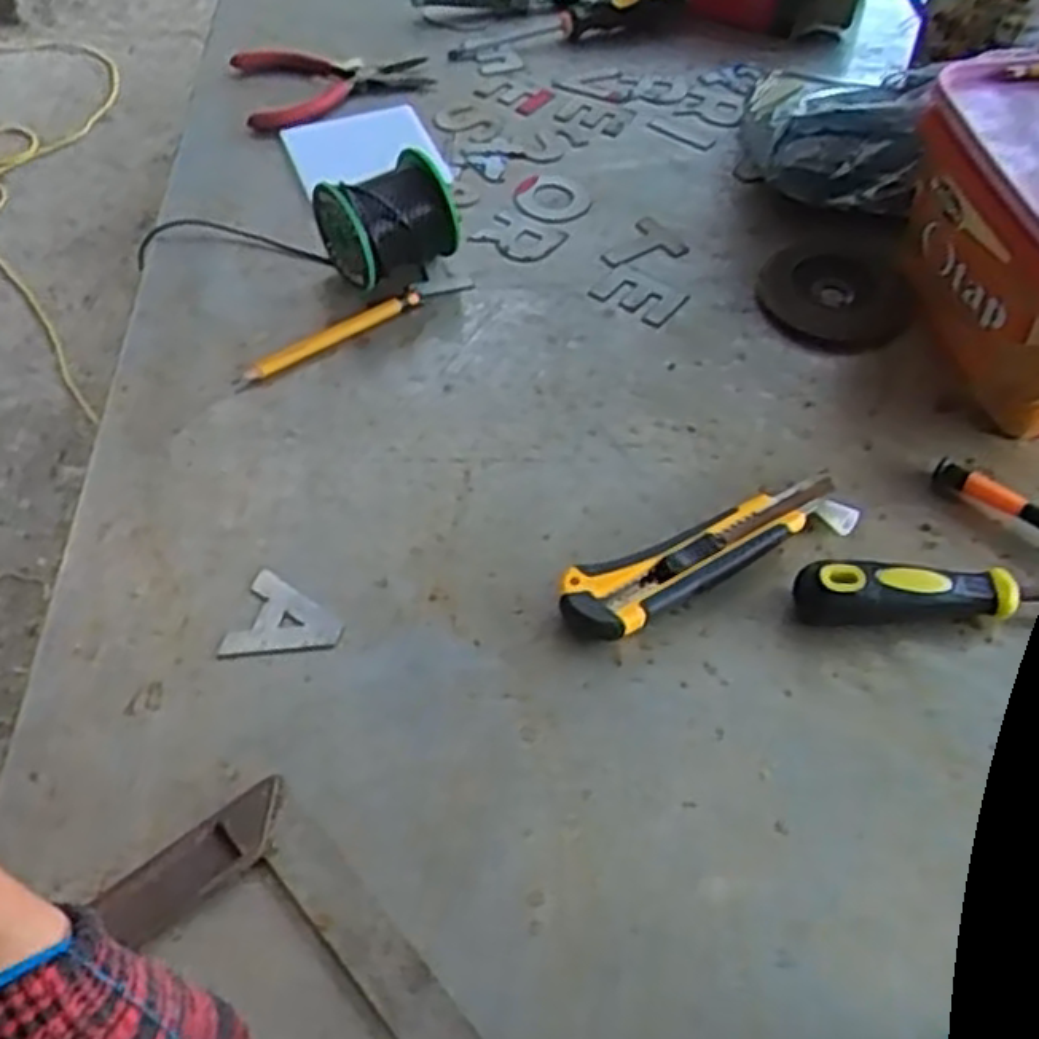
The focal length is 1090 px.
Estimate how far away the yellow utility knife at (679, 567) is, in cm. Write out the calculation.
Edge pixels: (558, 596), (833, 488)
Physical size across the line of sight: about 15.3 cm
Size in the image = sqrt((833 - 558)^2 + (596 - 488)^2) = 295 px
Depth = focal length * physical size / size in the image = 1090 * 15.3 / 295 = 56.5 cm
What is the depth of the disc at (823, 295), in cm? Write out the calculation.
Edge pixels: (753, 294), (912, 295)
Physical size across the line of sight: about 10.4 cm
Size in the image = sqrt((912 - 753)^2 + (295 - 294)^2) = 159 px
Depth = focal length * physical size / size in the image = 1090 * 10.4 / 159 = 71.3 cm
